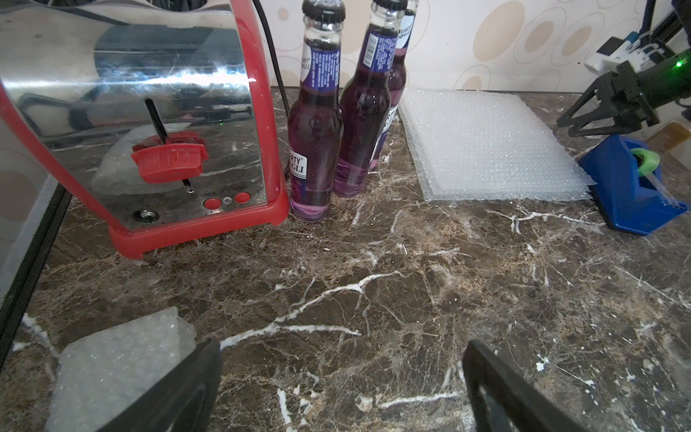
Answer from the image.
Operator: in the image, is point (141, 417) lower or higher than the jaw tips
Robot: lower
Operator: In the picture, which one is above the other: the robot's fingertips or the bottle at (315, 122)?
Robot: the bottle at (315, 122)
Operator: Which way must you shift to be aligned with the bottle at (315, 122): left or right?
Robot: left
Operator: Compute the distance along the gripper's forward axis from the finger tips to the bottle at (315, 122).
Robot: ~15.3 cm
